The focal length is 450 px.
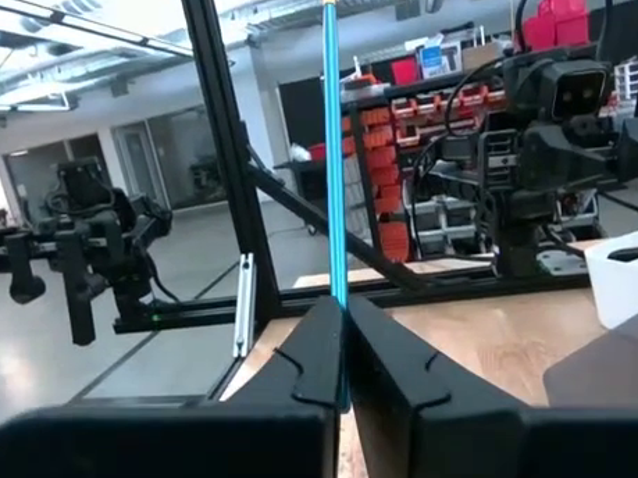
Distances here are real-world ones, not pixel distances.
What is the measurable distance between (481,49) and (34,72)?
477.5 cm

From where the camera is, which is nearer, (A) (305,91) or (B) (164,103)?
(A) (305,91)

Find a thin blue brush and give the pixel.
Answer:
(331, 150)

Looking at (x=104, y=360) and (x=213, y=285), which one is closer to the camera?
(x=104, y=360)

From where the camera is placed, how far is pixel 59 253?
21.62 inches

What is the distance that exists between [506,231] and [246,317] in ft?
1.20

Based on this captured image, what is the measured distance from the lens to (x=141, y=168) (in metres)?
5.22

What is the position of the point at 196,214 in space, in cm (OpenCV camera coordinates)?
(-148.6, -29.4, 536.2)

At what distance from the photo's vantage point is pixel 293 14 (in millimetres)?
4865

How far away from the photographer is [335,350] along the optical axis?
0.247 ft

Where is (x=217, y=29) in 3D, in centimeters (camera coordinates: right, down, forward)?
(-13.7, -28.0, 59.2)

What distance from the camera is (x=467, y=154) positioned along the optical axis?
26.58 inches

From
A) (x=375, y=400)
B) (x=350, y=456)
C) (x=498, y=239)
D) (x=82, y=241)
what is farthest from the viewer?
(x=498, y=239)

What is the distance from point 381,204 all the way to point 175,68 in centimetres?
354.6

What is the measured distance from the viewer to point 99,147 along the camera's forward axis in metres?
5.11

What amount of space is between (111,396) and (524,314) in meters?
2.41

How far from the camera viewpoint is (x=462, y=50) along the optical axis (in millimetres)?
2103

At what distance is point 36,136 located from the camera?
195.77 inches
